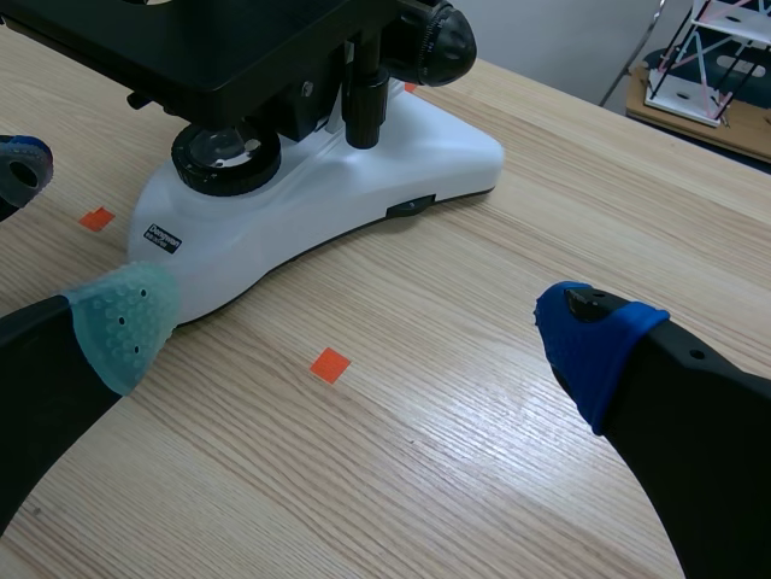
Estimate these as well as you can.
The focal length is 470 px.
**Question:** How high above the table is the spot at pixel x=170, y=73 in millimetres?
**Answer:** 185

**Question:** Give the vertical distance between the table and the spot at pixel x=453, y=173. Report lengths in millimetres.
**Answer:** 37

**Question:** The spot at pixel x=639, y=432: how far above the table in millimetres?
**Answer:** 203

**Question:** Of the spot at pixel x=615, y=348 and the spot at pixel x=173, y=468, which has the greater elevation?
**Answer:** spot at pixel x=615, y=348

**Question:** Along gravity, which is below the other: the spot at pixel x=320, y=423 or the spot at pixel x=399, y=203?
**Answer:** spot at pixel x=320, y=423

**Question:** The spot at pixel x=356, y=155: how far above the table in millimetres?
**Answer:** 60

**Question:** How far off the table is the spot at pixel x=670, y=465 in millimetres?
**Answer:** 208

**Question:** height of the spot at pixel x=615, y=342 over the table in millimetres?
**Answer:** 209

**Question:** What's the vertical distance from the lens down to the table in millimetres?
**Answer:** 285

